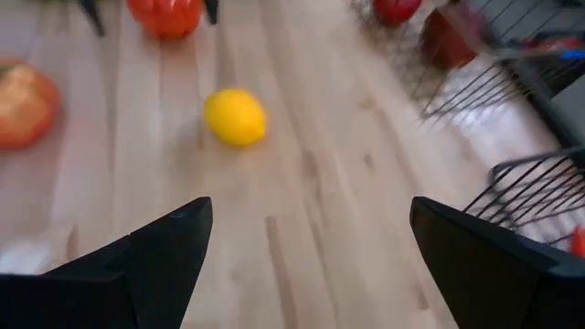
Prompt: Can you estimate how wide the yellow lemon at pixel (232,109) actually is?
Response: 5.9 centimeters

